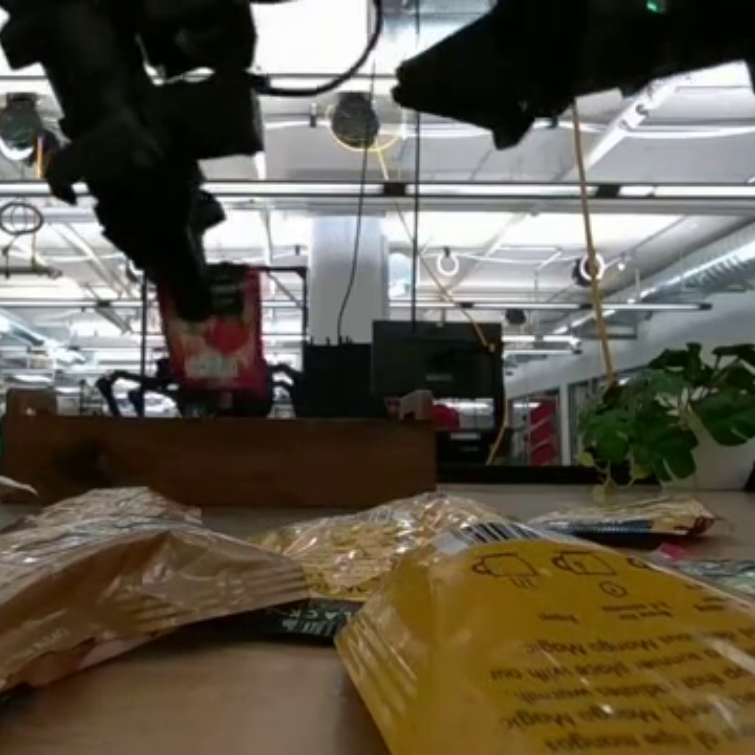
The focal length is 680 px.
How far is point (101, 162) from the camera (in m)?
0.335
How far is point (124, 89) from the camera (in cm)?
40.5
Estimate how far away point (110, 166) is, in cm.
33.9
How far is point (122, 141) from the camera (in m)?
0.333
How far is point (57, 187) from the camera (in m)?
0.339
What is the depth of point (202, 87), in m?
0.398
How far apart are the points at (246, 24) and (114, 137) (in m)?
0.160
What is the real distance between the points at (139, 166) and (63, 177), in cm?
7.1
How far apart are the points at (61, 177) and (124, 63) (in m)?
0.117
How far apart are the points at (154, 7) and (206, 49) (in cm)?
4.0
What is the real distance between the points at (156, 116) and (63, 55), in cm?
7.0
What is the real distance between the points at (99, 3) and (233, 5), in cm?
8.2
